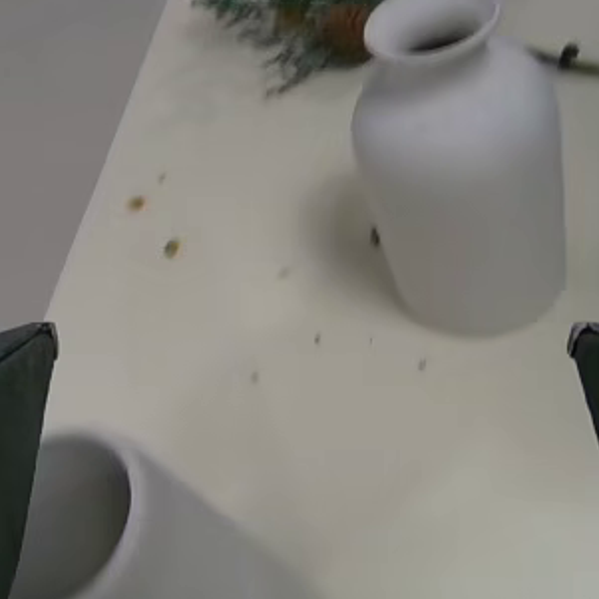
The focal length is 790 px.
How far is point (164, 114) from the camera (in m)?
0.502
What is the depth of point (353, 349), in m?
0.341
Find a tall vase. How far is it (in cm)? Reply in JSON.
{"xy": [458, 130], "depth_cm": 26.9}
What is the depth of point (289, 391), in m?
0.339
